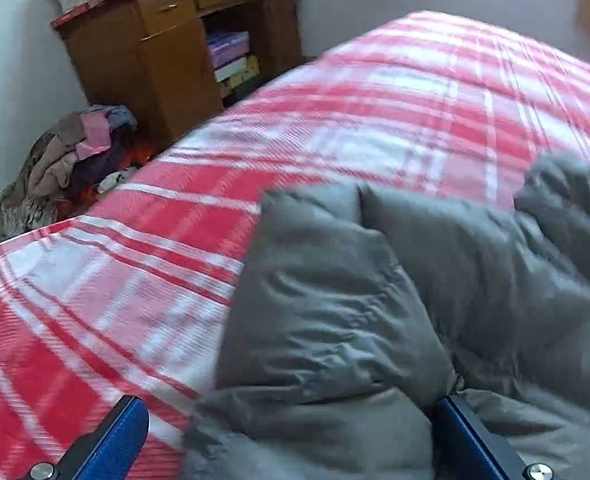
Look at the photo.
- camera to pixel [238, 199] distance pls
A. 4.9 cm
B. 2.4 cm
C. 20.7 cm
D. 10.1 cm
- C
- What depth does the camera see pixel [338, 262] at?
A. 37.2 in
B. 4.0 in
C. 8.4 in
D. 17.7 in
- B
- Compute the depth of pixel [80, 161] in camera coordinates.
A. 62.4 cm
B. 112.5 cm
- B
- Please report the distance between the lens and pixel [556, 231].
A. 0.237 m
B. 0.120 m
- B
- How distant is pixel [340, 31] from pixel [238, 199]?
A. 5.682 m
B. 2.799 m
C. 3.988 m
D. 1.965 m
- D
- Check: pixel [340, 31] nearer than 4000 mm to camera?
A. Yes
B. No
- A
